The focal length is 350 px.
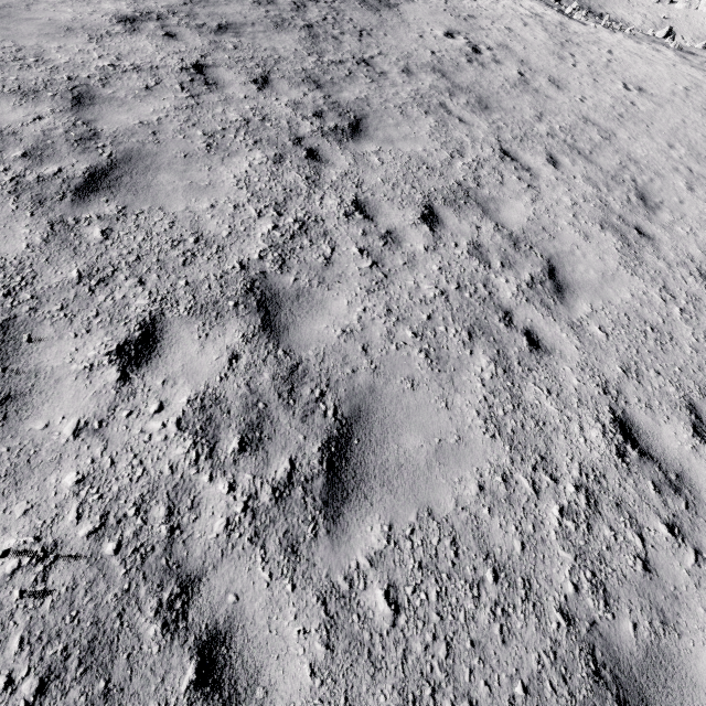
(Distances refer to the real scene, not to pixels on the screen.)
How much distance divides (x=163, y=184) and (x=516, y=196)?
17.9ft

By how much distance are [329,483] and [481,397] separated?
1774 millimetres

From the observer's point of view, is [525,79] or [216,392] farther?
[525,79]

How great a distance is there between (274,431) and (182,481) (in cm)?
72

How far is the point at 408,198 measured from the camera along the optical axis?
529cm

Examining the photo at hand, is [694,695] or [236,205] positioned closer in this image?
[694,695]

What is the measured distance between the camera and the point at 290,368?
319 centimetres

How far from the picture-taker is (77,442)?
247 centimetres

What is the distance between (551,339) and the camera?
4.25 meters

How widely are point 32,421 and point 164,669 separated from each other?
5.99ft

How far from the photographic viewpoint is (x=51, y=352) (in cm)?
277

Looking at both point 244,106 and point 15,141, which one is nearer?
point 15,141

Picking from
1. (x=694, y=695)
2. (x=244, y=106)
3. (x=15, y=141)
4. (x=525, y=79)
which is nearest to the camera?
(x=694, y=695)

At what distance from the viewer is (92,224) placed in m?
3.55

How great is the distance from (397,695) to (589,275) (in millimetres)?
5459

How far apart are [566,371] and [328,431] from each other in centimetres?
287

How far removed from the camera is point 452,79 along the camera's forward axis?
8.86 metres

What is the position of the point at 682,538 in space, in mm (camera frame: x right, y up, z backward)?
(2926, -1652, -3137)

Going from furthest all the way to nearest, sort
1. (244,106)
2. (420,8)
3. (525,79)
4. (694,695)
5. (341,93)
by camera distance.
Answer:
(420,8) → (525,79) → (341,93) → (244,106) → (694,695)

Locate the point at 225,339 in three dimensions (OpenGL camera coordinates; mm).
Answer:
(-1154, 125, -3197)

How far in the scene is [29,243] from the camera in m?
3.25

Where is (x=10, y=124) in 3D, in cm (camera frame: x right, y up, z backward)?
(-395, 264, -407)

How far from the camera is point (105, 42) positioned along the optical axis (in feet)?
18.7
